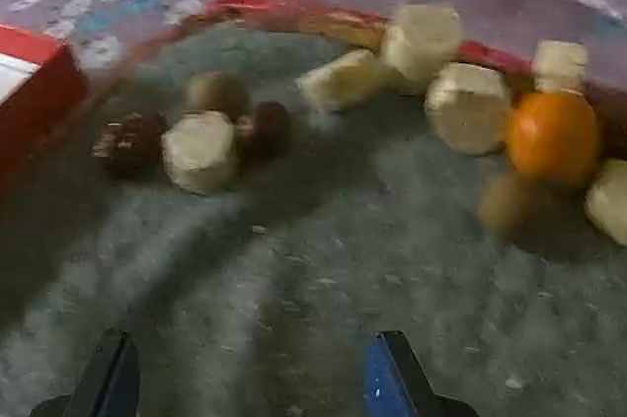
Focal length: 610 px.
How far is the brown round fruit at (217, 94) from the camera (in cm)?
23.5
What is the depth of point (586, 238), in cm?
17.6
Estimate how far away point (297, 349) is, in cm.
17.5
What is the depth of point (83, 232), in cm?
21.9
